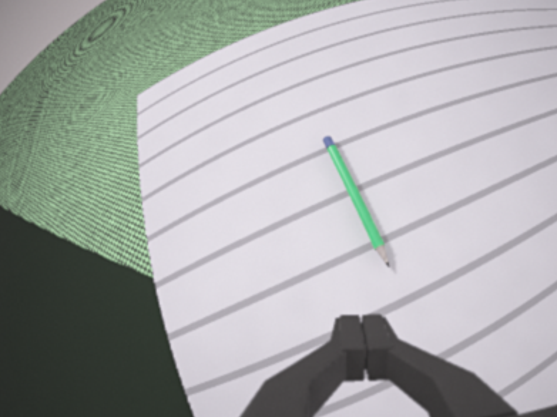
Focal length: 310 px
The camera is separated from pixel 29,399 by 29.4 cm.
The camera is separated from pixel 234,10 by 169.3 cm.
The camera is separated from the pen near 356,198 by 21.9 cm.
